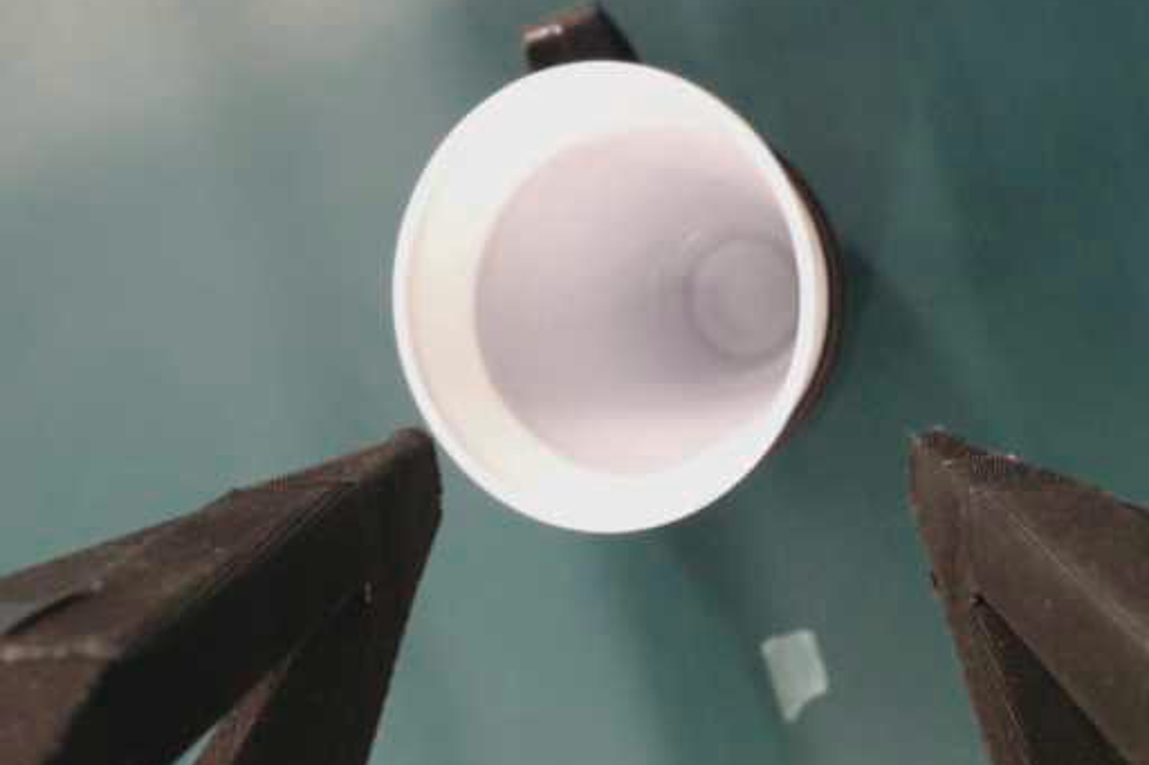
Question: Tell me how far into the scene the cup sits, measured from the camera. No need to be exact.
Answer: 31 cm

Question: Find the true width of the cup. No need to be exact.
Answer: 8 cm

